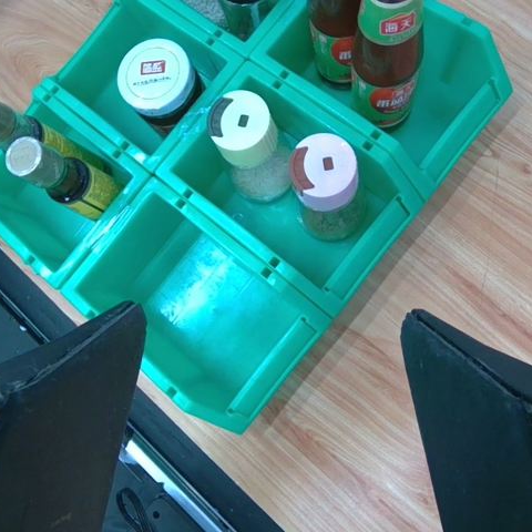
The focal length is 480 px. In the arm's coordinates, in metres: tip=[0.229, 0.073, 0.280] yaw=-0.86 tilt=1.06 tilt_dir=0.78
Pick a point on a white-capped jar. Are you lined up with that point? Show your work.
White-capped jar: at (241, 126)
Spot straight below the gripper: (316, 337)
Offset right in the picture ≈ -0.046 m
Offset up in the picture ≈ 0.148 m
Picture right, in the arm's axes = (cos(yaw), sin(yaw)) = (cos(-0.86), sin(-0.86)) = (0.652, -0.758)
Picture up, in the arm's axes = (-sin(yaw), cos(yaw)) = (0.758, 0.652)
Move = offset right × picture right + offset up × picture up = -0.046 × (0.652, -0.758) + 0.148 × (0.758, 0.652) = (0.082, 0.131) m
Target = tip + move = (0.229, 0.073) + (0.082, 0.131) = (0.311, 0.204) m
Distance to move = √(0.082² + 0.131²) = 0.155 m
Lined up (within 0.02 m)? 0.155 ≥ 0.02, so no
